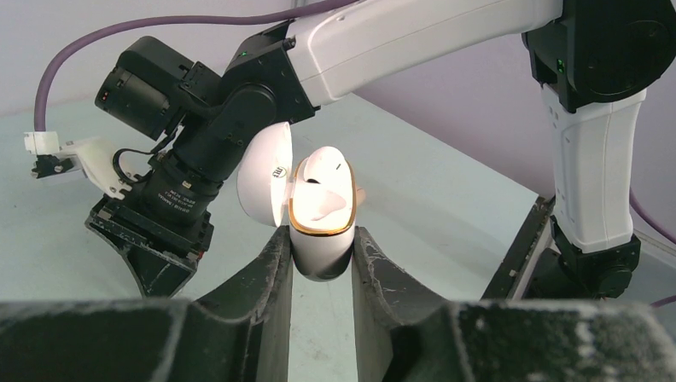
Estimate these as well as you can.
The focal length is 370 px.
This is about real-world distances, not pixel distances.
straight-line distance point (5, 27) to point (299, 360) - 60.2 centimeters
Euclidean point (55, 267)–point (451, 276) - 47.7 centimeters
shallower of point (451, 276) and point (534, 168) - Point (451, 276)
